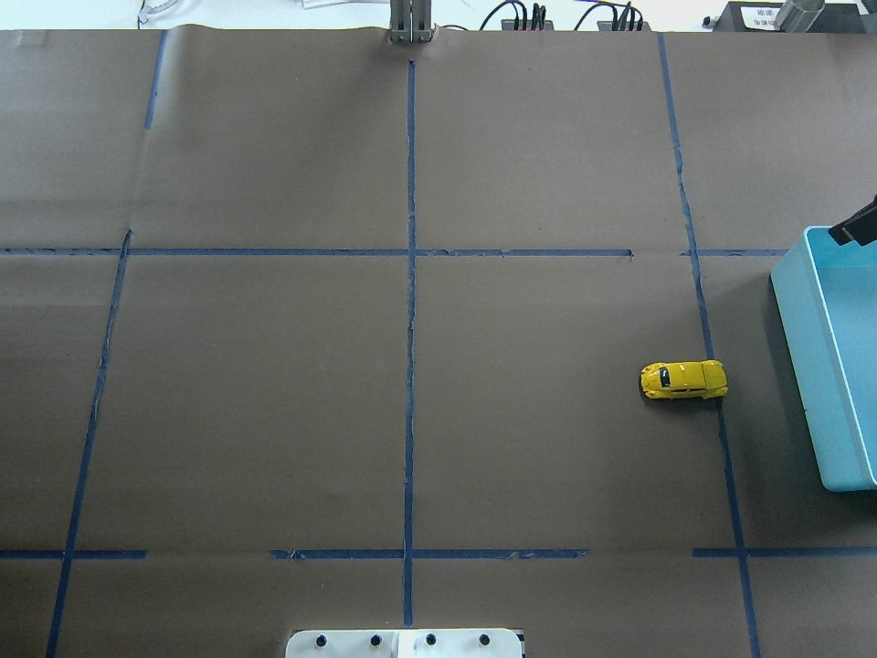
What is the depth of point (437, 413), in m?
0.818
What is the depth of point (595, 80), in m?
1.010
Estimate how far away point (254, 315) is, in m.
0.862
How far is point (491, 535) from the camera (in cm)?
76.6
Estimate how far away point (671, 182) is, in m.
0.938
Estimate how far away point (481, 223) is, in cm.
91.6
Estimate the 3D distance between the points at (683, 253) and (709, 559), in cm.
40.6
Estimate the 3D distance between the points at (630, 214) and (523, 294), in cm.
20.8
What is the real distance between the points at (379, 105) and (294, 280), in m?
0.317
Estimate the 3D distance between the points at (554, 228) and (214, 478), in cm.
56.8
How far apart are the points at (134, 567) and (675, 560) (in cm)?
63.6
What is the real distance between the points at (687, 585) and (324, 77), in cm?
87.4
